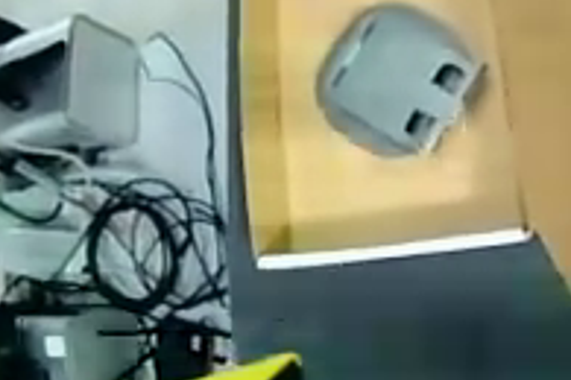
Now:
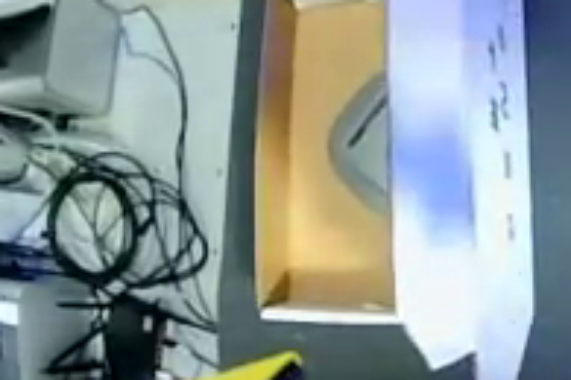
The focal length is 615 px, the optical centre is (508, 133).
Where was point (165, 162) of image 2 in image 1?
[197, 181]
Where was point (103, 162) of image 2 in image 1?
[136, 189]
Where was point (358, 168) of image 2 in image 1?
[344, 105]
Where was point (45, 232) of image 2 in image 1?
[86, 266]
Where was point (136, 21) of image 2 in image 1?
[153, 50]
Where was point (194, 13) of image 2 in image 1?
[209, 33]
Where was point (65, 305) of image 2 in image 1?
[109, 333]
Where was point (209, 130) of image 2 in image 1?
hidden
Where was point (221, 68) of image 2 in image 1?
hidden
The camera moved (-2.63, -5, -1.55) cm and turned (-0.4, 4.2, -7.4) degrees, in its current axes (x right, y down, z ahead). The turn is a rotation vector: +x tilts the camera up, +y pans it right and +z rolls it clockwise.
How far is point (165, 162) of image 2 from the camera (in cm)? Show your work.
Same point in image 1: (197, 181)
Lens distortion: too large to triangulate
Depth by eye ≈ 101.7 cm
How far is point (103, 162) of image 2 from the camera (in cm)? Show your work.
Same point in image 1: (136, 189)
Lens distortion: too large to triangulate
Depth by eye ≈ 99.1 cm
